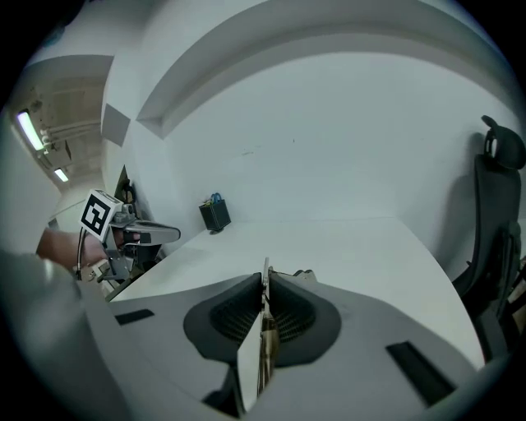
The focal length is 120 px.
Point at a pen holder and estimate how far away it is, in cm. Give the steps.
Pixel: (215, 215)
Edge pixels: (204, 220), (228, 213)
Size in pixels = √((228 − 204)² + (220 − 213)²) = 25 px
Real size ≈ 12.4 cm
Depth = focal length × real size ÷ size in pixels = 120 × 12.4 ÷ 25 = 59.5 cm
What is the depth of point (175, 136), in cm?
59.7
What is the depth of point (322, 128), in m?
0.35
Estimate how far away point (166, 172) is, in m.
0.71
